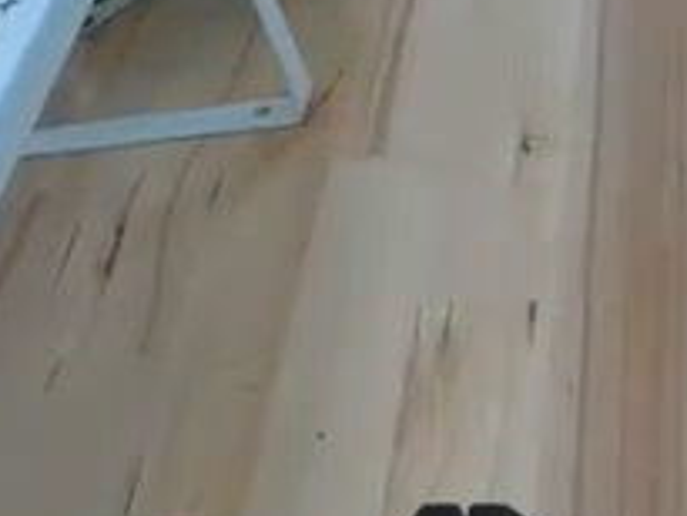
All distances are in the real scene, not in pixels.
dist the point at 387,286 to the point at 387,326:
19 millimetres
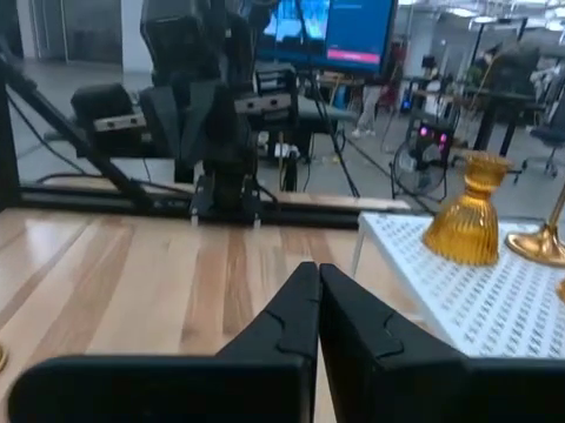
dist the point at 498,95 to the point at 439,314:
4341 millimetres
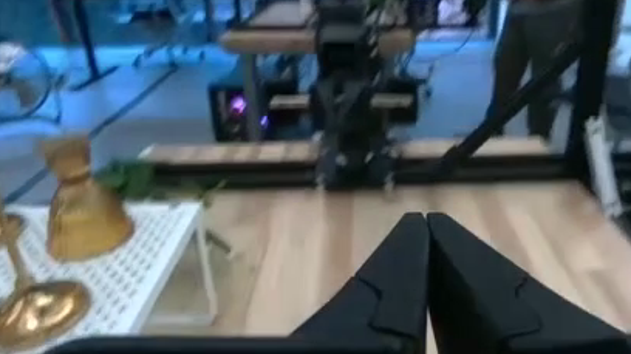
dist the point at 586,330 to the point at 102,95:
4141 millimetres
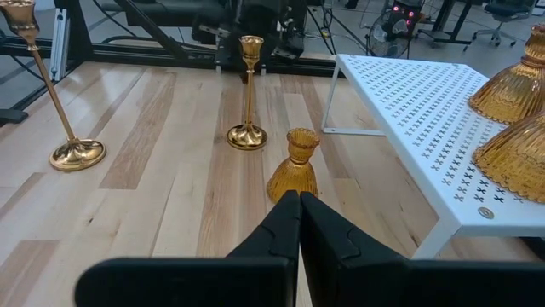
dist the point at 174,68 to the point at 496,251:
654 millimetres
